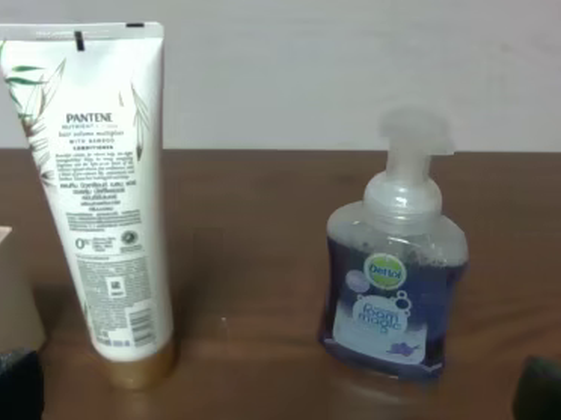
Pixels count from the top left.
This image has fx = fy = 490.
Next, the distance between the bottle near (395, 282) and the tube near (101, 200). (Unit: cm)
16.5

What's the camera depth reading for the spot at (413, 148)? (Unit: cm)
25.7

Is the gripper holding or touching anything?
No, the gripper doesn't appear to be holding or touching anything.

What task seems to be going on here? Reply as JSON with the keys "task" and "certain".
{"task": "reaching toward toiletries on a table, perhaps to pick one up", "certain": false}

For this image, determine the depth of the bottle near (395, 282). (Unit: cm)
27.8

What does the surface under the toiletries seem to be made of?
It seems to be made of dark brown wood or a wood-like material.

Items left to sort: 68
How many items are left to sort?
68 items

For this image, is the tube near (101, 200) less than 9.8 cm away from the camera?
nope

